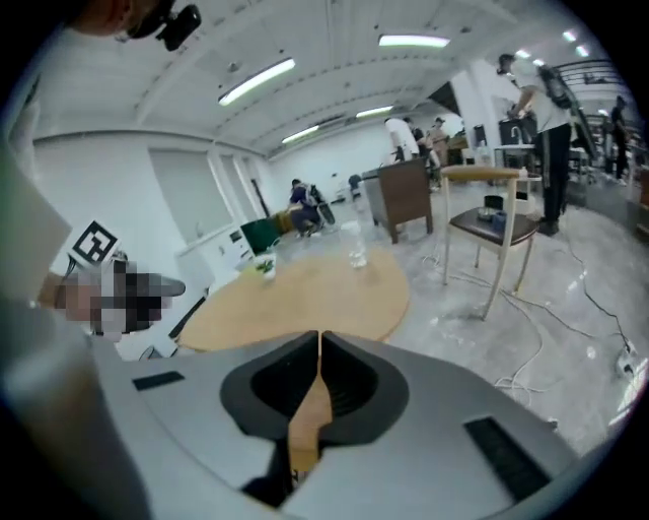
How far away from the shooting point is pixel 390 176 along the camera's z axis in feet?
3.947

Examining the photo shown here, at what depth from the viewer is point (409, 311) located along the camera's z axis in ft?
2.562

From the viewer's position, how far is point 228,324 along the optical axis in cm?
47.7

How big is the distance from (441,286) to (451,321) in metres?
0.268

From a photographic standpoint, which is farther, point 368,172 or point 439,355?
point 368,172

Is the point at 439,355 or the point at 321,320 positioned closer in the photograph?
the point at 321,320

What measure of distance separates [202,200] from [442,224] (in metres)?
3.677

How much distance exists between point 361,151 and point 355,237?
16.319 ft

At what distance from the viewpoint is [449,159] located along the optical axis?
3.156 metres

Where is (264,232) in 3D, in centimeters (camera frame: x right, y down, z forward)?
(-117.6, -46.6, 284.1)

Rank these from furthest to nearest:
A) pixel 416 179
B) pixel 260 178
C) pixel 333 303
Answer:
pixel 260 178, pixel 416 179, pixel 333 303

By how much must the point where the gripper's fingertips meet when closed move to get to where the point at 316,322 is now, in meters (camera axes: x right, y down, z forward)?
(-0.013, 0.117, 0.268)

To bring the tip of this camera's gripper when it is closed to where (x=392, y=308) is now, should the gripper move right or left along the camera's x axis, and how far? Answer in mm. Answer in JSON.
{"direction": "right", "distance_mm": 164}

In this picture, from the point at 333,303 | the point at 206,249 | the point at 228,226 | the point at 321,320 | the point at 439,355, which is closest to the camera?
the point at 321,320

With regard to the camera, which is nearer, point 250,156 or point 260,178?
point 250,156

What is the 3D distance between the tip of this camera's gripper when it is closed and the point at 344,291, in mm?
346

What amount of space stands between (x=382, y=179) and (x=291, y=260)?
1.491 m

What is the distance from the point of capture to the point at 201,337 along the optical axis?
0.449m

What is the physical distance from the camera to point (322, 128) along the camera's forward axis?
3.915 meters

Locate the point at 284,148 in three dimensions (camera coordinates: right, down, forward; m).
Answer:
(-1.284, -3.421, 4.225)

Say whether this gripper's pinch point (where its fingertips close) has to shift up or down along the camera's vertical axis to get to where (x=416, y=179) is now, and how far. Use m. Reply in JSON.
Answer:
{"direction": "up", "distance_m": 0.756}

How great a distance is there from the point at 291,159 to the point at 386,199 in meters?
4.386

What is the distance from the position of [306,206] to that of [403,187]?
192.9 centimetres

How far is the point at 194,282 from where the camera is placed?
1.697 m

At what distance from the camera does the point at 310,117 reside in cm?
339.9

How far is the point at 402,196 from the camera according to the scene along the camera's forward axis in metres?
1.278

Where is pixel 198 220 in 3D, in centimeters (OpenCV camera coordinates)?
(-209.7, -58.3, 208.5)
